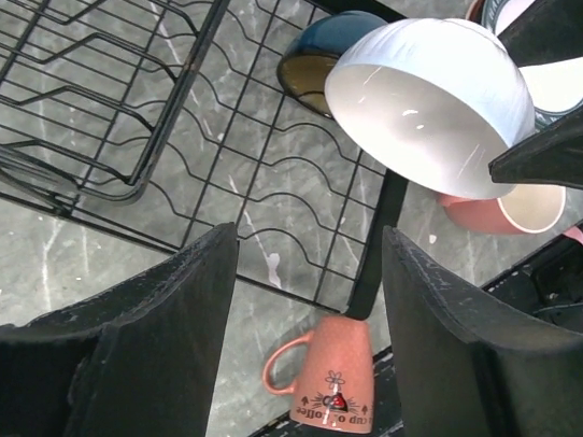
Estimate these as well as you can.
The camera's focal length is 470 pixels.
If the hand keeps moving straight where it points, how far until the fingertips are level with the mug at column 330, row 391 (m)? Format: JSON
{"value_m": 0.024}
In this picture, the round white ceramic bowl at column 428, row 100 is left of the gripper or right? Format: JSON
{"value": "right"}
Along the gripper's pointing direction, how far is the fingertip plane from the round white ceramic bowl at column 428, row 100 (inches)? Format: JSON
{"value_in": 4.5}
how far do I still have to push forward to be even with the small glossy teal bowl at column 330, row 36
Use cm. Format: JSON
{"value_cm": 23.6}
